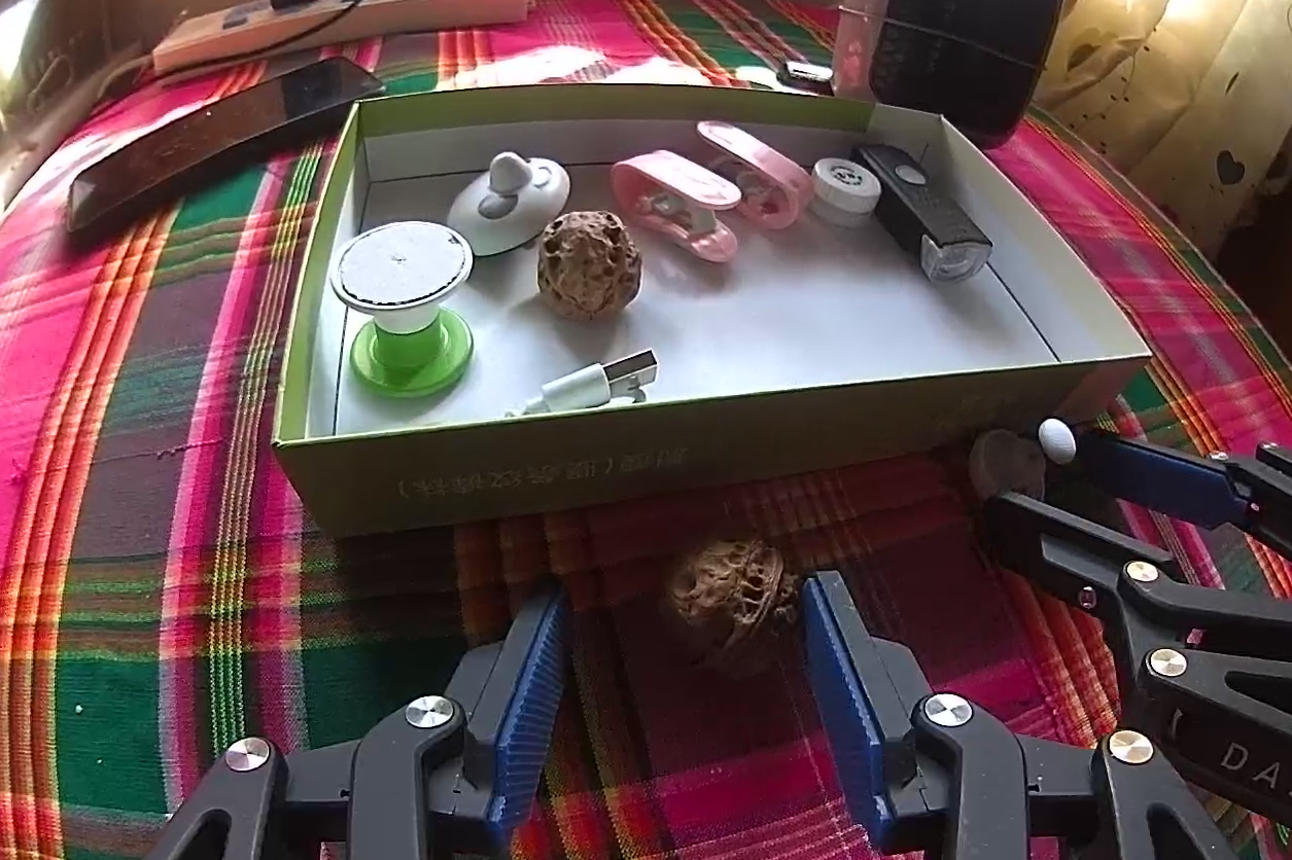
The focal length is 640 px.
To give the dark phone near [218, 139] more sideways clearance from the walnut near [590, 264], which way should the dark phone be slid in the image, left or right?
left
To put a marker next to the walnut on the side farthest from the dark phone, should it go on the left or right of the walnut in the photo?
right
